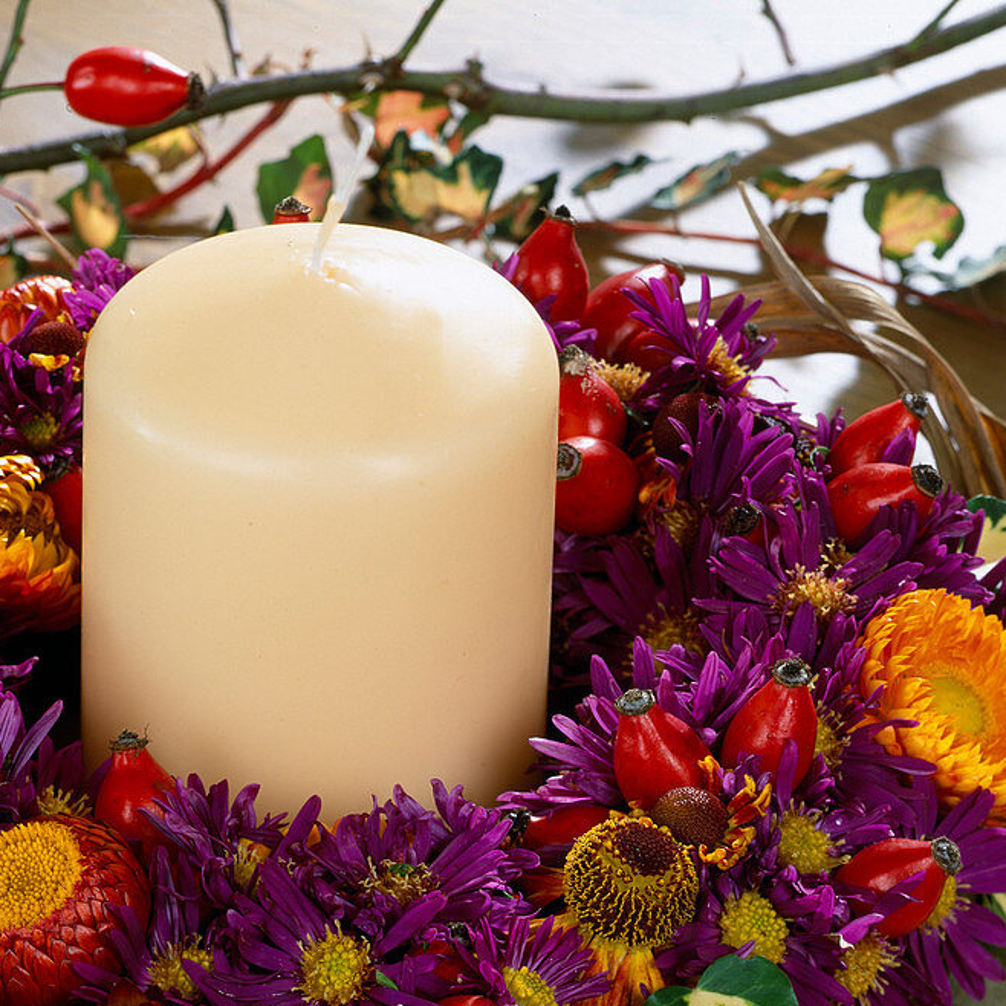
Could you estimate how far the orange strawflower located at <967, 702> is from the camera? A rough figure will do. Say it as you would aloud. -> Four hundred thirty-one millimetres.
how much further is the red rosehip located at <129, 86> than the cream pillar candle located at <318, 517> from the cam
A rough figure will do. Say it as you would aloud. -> One hundred ninety-three millimetres.
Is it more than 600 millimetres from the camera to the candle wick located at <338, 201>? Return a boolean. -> False
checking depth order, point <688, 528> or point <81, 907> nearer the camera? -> Point <81, 907>.
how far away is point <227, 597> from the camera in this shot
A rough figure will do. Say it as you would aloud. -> Four hundred fifteen millimetres.
